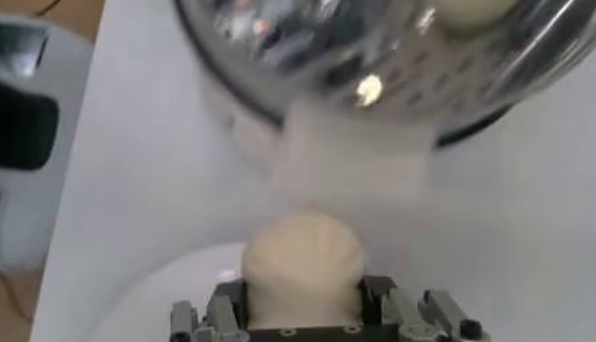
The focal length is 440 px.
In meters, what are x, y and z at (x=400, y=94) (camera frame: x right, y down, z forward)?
(0.072, -0.054, 0.317)

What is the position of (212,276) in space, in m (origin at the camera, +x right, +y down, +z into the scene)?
(-0.077, 0.096, 0.394)

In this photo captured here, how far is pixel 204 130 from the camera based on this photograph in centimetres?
44.7

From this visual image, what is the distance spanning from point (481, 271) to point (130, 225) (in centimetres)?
35.0

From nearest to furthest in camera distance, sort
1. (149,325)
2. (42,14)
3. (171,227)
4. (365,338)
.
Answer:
(365,338) → (149,325) → (171,227) → (42,14)

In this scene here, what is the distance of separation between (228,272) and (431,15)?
0.271 metres

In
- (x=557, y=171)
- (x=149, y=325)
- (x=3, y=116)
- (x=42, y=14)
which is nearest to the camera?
(x=149, y=325)

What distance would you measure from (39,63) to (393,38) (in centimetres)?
92.0

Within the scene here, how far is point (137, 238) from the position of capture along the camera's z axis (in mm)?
411

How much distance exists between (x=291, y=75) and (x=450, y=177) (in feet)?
0.796

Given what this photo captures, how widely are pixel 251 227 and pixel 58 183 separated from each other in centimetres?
64.1

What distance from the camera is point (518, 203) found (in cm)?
47.5

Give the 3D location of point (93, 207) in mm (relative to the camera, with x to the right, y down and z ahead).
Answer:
(-195, 34, 411)

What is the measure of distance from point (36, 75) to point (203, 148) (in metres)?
0.729

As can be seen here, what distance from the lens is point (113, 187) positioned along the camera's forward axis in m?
0.419

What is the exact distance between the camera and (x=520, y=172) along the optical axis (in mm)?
484

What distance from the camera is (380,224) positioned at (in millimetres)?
448

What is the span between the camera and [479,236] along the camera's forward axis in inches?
18.10

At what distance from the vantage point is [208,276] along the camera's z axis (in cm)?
39.4

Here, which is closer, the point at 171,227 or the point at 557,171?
the point at 171,227

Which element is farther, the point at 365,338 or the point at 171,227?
the point at 171,227

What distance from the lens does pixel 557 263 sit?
46.3 cm

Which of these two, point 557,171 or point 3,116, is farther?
point 3,116
